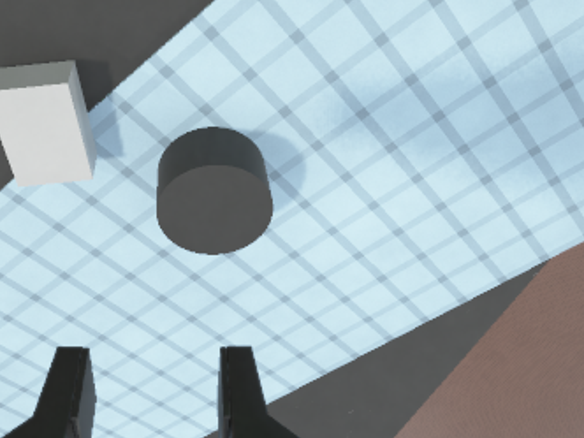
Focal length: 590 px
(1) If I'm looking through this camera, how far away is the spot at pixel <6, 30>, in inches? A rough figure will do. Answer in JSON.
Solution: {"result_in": 9}
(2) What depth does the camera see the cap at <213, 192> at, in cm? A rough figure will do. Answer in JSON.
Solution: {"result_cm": 25}
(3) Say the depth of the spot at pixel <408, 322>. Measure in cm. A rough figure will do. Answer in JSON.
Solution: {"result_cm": 38}
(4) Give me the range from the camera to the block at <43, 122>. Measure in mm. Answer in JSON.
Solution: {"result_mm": 225}
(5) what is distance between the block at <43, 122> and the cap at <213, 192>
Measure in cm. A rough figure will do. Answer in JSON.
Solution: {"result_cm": 8}
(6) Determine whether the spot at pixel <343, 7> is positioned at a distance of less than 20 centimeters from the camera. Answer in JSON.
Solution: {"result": false}
